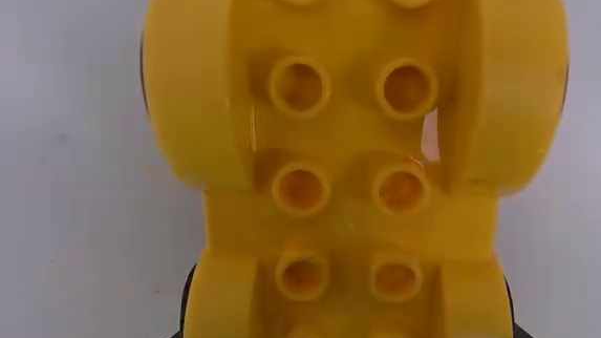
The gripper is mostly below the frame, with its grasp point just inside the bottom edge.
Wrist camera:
delta to the yellow plastic block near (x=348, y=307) (gripper frame) (meters; count right and up and forward as positive)	0.00, 0.02, -0.01
